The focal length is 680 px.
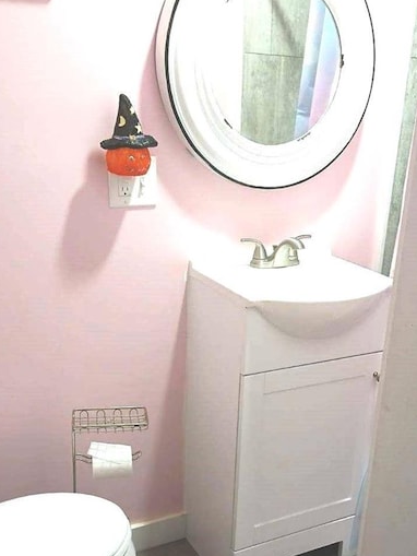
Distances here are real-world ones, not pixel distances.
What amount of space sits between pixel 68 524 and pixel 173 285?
2.54 ft

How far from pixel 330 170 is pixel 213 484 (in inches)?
41.7

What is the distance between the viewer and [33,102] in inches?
70.1

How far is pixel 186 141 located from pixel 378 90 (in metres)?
0.68

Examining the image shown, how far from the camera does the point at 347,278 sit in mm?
2058

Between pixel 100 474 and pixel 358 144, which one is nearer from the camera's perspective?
pixel 100 474

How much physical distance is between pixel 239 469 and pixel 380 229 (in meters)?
0.98

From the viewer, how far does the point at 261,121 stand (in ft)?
6.60

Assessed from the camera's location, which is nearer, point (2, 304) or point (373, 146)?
point (2, 304)

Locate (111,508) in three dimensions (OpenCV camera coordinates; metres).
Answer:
(-0.25, 0.58, 1.68)

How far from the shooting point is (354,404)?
203 centimetres

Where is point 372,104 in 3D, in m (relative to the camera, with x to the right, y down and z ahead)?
(0.52, -0.55, 2.20)

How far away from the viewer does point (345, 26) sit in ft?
6.64

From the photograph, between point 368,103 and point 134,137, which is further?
point 368,103

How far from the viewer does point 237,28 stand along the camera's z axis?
75.7 inches

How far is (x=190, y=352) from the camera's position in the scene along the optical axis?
6.94 ft

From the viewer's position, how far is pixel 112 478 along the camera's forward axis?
2101mm

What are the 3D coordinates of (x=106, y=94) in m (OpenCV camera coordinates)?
(-0.27, -0.48, 1.86)

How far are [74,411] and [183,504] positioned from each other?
55 cm

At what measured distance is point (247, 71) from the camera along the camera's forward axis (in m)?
1.97

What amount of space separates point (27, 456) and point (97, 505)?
0.40 metres
